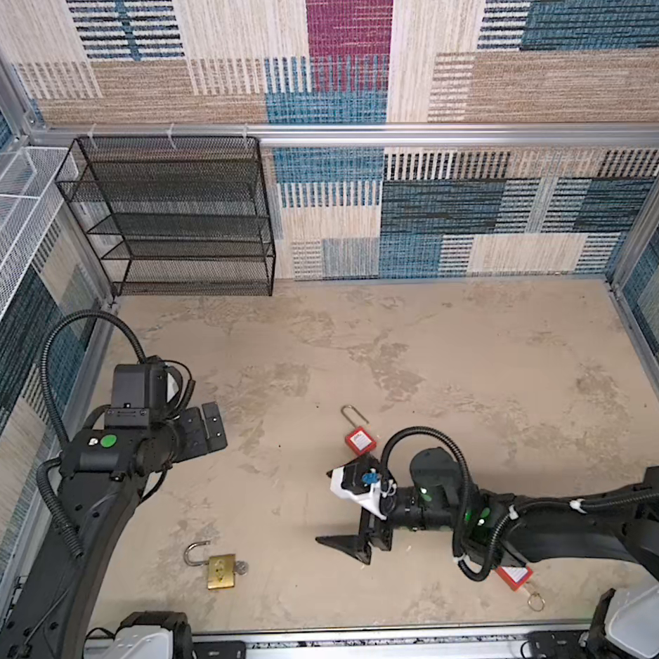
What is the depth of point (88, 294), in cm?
119.6
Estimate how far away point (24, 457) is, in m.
0.93
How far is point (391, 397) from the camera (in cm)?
103.7
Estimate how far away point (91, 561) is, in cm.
46.2
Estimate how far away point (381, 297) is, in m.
1.21
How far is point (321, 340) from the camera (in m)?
1.14
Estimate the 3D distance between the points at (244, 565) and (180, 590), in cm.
9.9
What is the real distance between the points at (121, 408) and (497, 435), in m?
0.67
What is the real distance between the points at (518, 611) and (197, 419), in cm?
55.2
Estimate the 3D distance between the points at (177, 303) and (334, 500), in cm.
69.5
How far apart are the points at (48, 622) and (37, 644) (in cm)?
1.6
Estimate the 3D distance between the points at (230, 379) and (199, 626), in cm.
44.7
